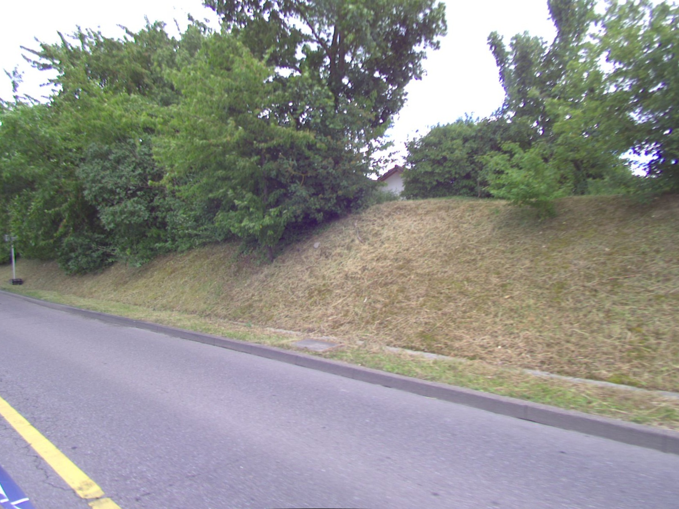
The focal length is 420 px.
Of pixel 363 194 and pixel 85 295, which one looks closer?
pixel 363 194

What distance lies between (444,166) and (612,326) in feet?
20.9

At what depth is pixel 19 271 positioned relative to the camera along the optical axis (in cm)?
2273

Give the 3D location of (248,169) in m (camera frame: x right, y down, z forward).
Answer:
(-2.06, -1.86, 9.47)

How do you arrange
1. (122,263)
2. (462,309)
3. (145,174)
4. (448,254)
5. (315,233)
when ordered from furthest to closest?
(122,263), (145,174), (315,233), (448,254), (462,309)

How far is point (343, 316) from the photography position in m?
7.80

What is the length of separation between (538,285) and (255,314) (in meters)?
5.49

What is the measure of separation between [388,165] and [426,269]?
368 cm

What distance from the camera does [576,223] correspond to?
7.71 m

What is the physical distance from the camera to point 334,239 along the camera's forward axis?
33.6ft

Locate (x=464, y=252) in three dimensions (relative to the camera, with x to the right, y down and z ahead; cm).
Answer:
(241, -4, 825)

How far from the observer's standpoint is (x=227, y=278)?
1102cm

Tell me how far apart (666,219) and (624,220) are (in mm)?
570

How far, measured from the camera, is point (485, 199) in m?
10.4

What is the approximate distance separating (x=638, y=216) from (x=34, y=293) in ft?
60.6

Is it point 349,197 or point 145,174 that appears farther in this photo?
point 145,174

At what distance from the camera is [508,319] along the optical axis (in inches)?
245

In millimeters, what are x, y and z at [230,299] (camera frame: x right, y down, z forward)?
(-2612, 1049, 10018)

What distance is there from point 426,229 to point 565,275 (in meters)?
3.33

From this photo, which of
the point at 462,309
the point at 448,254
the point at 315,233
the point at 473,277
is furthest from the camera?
the point at 315,233

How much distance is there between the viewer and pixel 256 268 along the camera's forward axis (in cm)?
1069

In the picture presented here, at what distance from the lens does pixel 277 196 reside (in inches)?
397

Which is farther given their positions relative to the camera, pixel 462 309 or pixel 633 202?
pixel 633 202
